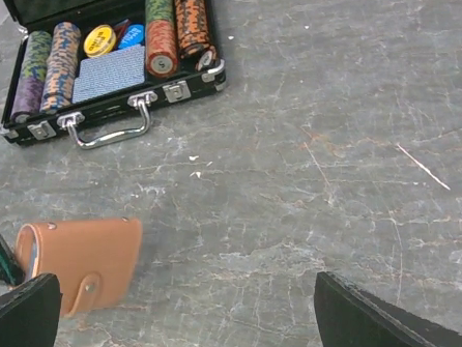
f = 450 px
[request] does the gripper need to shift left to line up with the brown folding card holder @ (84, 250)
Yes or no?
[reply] yes
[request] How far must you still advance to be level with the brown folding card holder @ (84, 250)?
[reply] 122 mm
